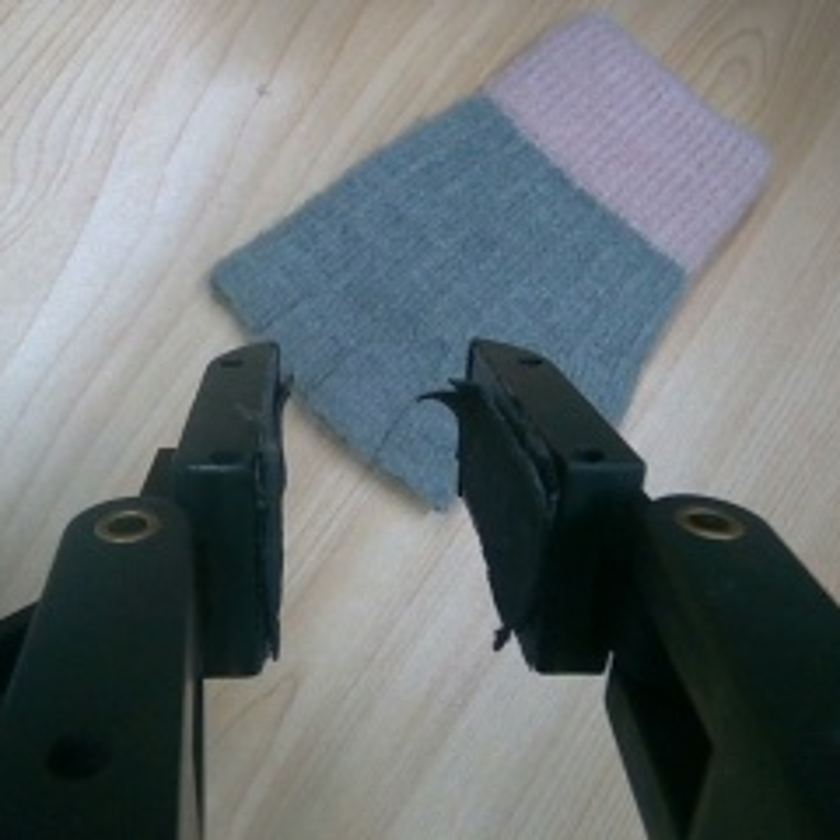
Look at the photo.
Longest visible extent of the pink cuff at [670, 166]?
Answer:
It's 87 millimeters long.
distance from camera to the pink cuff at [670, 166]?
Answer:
245 millimeters.
